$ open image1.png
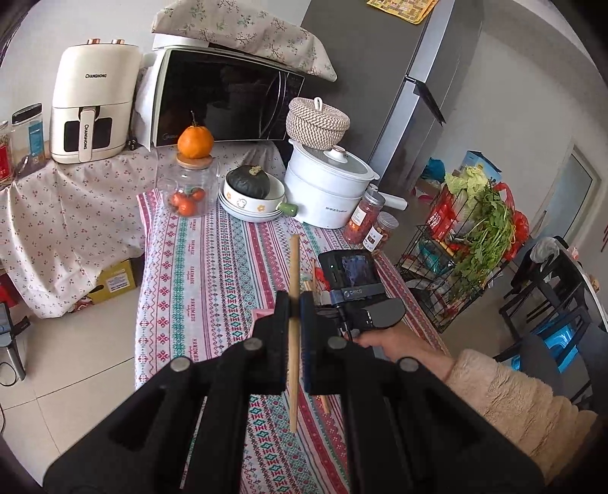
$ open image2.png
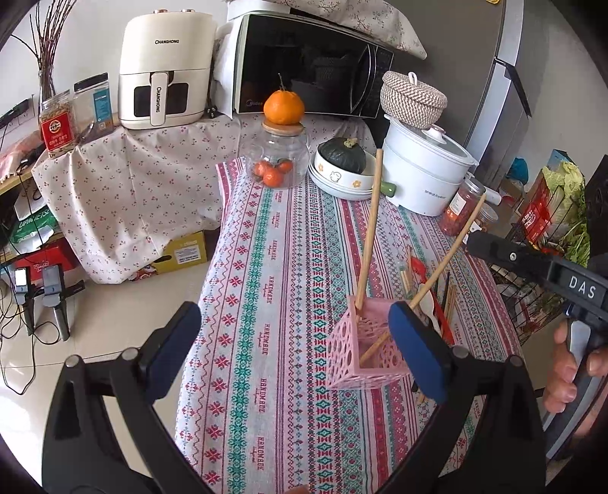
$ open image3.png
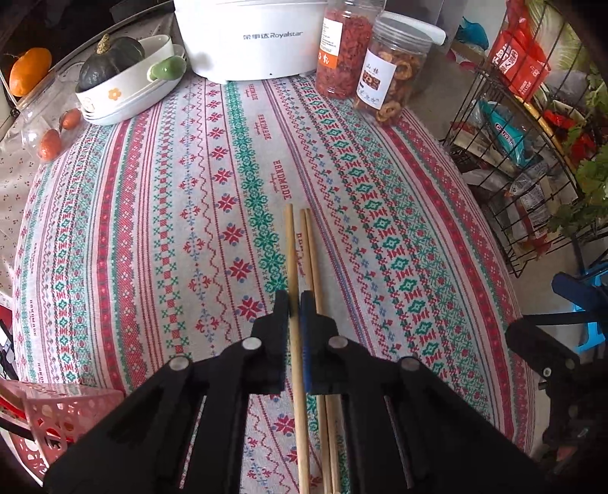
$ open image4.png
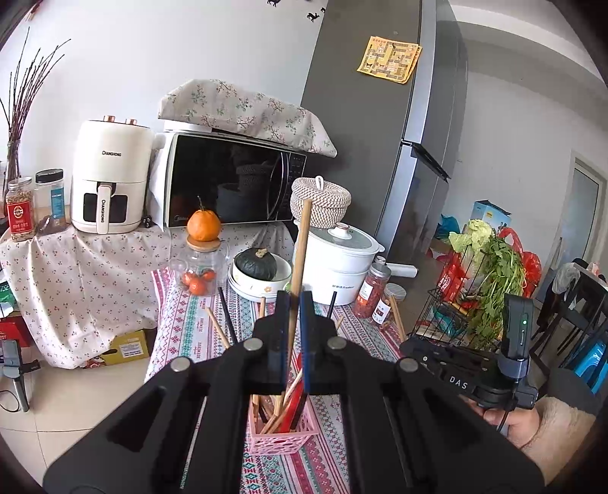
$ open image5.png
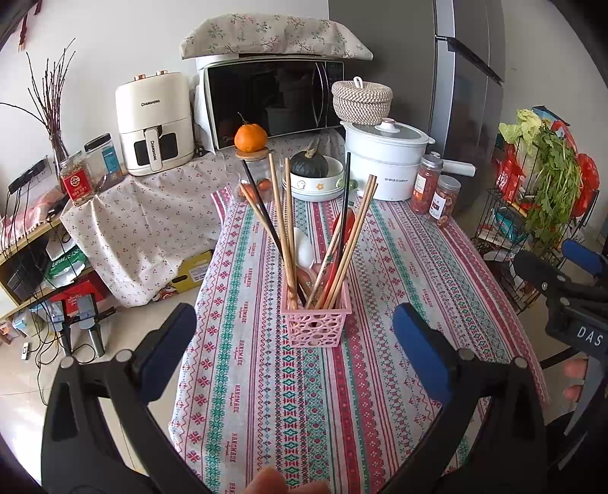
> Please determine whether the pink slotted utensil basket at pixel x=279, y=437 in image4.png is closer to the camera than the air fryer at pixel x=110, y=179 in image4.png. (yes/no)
Yes.
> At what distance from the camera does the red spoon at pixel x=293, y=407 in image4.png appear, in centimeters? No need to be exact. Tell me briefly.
24 cm or so.
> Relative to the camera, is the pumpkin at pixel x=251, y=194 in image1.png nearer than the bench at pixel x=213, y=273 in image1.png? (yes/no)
No.
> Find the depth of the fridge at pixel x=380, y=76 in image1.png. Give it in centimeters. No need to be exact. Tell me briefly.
61 cm, roughly.
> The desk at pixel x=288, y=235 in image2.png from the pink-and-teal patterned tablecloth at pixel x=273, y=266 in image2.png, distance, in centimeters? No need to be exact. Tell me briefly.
approx 7 cm
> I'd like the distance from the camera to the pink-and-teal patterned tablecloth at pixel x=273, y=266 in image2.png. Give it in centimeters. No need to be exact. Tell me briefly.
The pink-and-teal patterned tablecloth at pixel x=273, y=266 in image2.png sits about 34 cm away.
